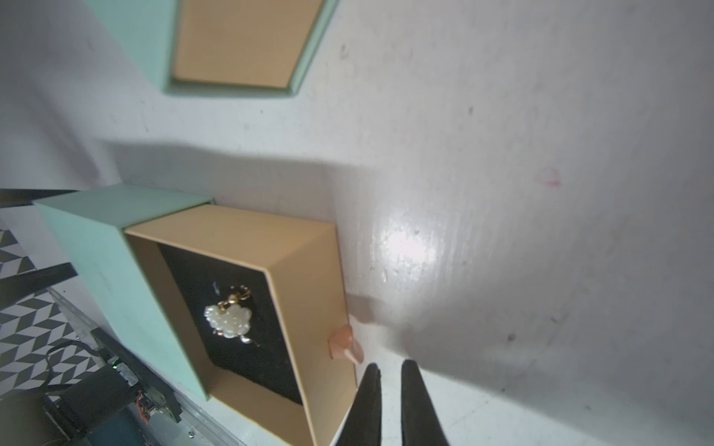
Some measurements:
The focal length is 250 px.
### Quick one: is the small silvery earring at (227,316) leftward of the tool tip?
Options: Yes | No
Yes

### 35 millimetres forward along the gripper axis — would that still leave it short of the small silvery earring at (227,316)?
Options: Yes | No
No

